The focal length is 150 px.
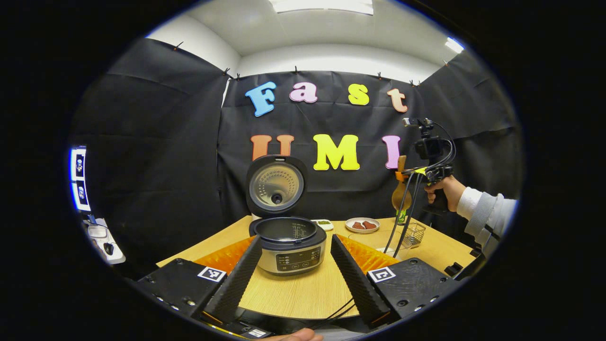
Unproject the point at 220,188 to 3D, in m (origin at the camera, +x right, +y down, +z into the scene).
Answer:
(-0.612, 0.144, 1.010)

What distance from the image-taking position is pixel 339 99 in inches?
41.25

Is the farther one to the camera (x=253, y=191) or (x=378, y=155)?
(x=378, y=155)

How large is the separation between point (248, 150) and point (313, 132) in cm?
49.2

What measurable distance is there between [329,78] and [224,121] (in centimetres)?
97.4

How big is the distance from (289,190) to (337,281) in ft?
1.33

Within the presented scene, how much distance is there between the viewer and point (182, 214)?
0.69 m

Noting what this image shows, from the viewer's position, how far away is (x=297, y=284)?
299 mm

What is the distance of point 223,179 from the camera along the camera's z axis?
1.02 m

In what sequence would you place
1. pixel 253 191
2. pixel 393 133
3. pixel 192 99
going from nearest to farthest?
pixel 253 191 < pixel 192 99 < pixel 393 133

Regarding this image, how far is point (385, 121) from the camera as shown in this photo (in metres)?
0.99

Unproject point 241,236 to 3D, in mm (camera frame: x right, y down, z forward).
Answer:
(-276, 339, 595)

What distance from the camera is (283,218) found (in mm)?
533

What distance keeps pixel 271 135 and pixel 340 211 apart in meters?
0.79

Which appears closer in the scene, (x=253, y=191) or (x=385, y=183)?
(x=253, y=191)

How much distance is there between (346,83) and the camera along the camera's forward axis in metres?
1.05

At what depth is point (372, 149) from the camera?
101.1 cm
